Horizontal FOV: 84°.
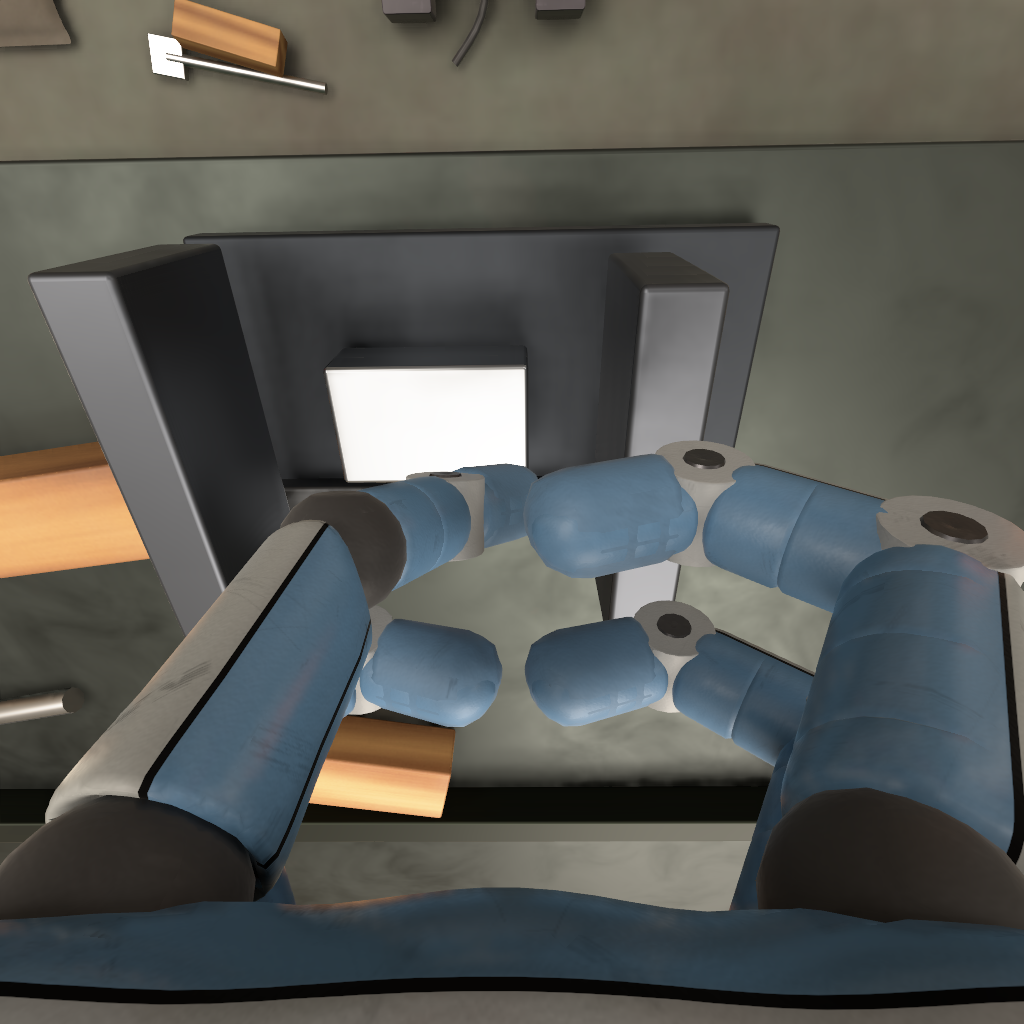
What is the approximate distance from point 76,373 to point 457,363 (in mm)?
112

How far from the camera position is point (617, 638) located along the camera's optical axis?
0.354 ft

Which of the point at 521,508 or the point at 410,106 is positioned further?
the point at 410,106

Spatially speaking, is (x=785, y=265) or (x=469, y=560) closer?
(x=785, y=265)

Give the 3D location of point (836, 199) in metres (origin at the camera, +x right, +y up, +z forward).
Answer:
(0.125, 0.121, 0.217)

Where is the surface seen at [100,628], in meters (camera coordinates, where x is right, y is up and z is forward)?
(-0.247, -0.070, 0.337)

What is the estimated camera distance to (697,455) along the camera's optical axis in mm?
93

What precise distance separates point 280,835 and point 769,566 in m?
0.070

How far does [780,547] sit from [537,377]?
16.6 centimetres

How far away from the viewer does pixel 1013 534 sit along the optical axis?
7.2 cm

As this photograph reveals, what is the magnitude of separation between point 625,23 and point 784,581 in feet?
3.531

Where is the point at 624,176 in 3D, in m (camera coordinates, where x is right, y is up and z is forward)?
(0.043, 0.127, 0.213)

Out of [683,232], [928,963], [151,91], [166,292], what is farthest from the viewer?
[151,91]

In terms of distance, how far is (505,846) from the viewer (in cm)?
46.2

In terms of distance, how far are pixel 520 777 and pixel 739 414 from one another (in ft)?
1.004

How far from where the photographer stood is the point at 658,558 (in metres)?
0.091

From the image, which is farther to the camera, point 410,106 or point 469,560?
point 410,106

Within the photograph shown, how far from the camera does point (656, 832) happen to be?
1.309ft

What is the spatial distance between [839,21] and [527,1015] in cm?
122.0

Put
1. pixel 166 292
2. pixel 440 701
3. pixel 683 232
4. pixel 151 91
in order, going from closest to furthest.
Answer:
1. pixel 440 701
2. pixel 166 292
3. pixel 683 232
4. pixel 151 91

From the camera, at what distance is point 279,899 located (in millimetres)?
74

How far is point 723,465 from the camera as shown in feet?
0.297

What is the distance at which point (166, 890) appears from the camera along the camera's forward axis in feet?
0.129
